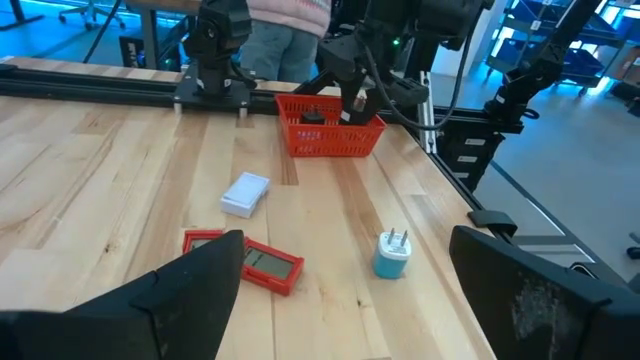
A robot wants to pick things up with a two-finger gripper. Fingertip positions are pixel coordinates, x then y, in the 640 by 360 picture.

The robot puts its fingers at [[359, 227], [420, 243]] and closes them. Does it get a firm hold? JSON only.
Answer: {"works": false, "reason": "misses"}

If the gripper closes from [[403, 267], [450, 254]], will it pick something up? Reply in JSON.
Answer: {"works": false, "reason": "finger_hits_object"}

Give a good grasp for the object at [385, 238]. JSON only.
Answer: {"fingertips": [[363, 248], [415, 270]]}

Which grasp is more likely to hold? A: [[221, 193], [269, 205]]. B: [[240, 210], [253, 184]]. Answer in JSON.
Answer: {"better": "A", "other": "too_narrow"}

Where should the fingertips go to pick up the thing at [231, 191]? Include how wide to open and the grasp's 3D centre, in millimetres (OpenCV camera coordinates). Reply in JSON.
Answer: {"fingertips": [[224, 191], [269, 203]], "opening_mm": 56, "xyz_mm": [-88, 17, 378]}

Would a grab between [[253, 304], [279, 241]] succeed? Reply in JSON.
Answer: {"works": true}

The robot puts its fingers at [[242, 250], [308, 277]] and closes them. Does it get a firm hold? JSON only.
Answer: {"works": true}

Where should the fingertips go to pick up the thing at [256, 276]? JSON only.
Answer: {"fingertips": [[261, 298], [286, 250]]}

